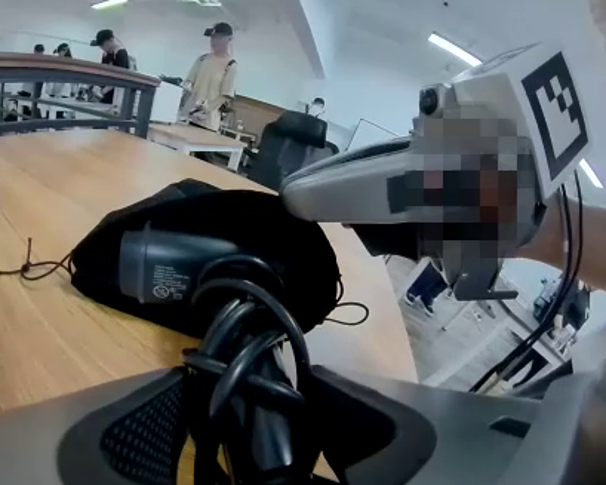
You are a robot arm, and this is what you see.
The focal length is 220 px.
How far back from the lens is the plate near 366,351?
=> The camera can't see the plate from here.
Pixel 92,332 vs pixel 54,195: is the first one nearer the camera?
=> Yes
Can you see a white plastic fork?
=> No
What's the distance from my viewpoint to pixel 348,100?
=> 366.5 centimetres
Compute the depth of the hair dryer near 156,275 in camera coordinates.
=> 11.2 centimetres
